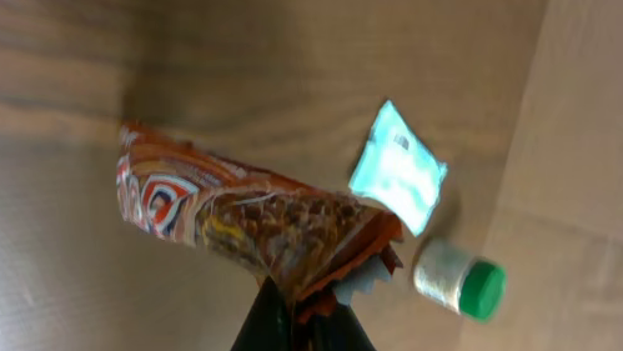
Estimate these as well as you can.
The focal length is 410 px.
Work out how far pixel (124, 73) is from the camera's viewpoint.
It's 20.7 cm away.
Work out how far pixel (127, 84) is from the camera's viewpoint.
It's 21.0 cm away.
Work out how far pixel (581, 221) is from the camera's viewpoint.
It's 58.7 cm away.
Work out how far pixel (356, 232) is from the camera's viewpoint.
It's 8.7 cm away.
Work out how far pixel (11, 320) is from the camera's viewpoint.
It's 20.1 cm away.
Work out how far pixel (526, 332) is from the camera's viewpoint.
It's 64.7 cm away.
